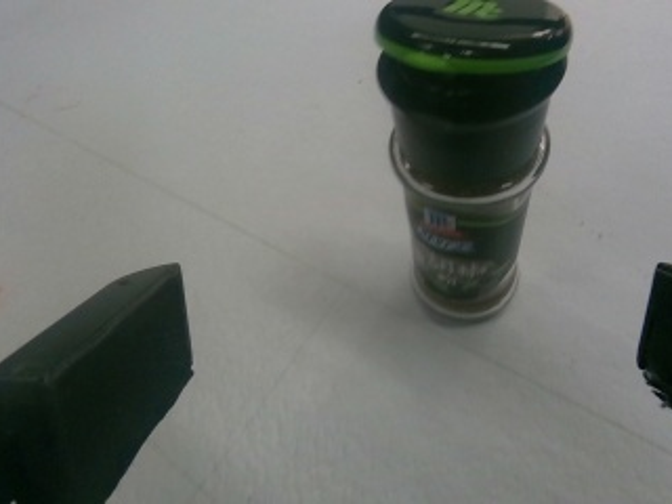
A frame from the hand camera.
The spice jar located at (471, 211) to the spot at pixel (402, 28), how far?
Roughly 4.8 cm.
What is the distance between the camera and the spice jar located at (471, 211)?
The camera is 11.7 cm from the spice jar located at (471, 211).
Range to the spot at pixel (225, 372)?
Its depth is about 18.7 cm.
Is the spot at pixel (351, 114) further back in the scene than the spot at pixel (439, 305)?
Yes.
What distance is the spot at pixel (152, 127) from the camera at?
Roughly 28.6 cm.
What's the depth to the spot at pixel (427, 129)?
It's roughly 10.1 cm from the lens.
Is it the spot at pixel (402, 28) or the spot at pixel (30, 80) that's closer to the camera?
Pretty sure it's the spot at pixel (402, 28).
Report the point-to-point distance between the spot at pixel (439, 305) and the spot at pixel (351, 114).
Straight line: 13.2 cm.
